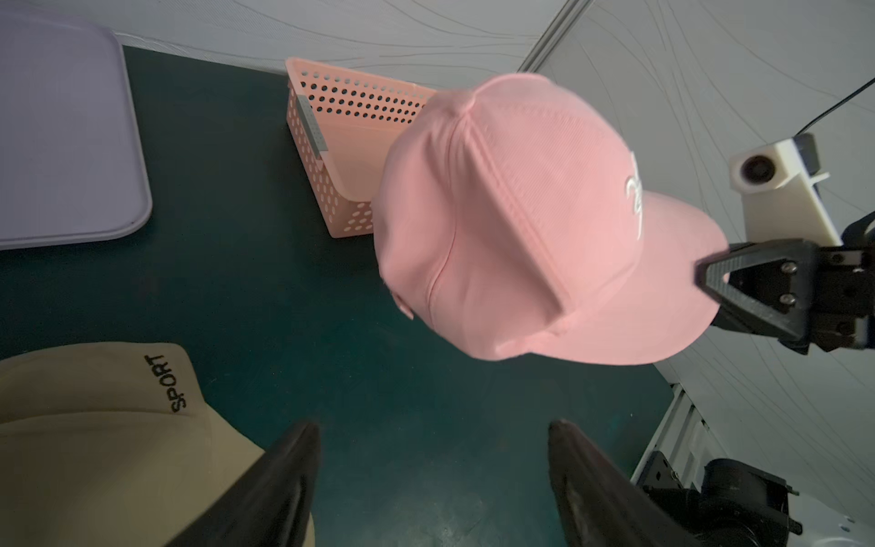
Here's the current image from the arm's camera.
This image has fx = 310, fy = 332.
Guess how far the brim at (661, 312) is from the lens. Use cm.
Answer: 19.5 cm
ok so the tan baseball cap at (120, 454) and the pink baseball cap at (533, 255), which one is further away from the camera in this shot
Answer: The tan baseball cap
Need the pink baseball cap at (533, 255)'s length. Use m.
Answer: 0.209 m
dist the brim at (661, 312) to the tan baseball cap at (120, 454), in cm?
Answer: 33.2 cm
